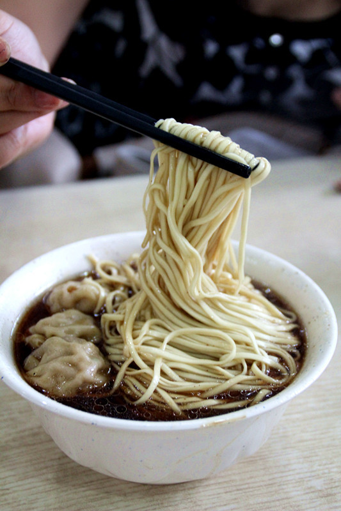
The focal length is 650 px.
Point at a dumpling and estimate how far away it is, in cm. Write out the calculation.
Pixel: (66, 366)
Endpoints: (23, 365), (109, 366)
Span in pixels = √((109 - 23)² + (366 - 365)²) = 86 px
True span ≈ 4.3 cm
Depth = focal length × true span / span in pixels = 650 × 4.3 / 86 = 32.5 cm
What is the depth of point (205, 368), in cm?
33.5
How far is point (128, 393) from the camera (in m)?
0.324
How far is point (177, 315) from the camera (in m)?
0.351
